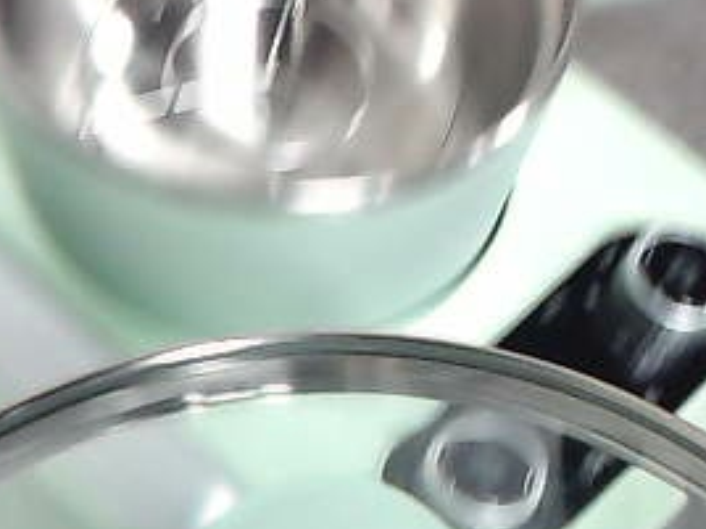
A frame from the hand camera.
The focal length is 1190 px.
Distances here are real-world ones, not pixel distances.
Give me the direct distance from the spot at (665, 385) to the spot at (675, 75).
0.175 metres
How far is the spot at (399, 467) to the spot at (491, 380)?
0.136 metres
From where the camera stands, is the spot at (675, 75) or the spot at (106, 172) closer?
the spot at (106, 172)
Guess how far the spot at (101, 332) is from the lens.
0.268 metres
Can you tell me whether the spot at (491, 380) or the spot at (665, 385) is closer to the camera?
the spot at (491, 380)
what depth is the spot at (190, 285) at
0.304 metres
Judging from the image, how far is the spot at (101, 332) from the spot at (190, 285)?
0.040 metres
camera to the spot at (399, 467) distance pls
0.314 metres
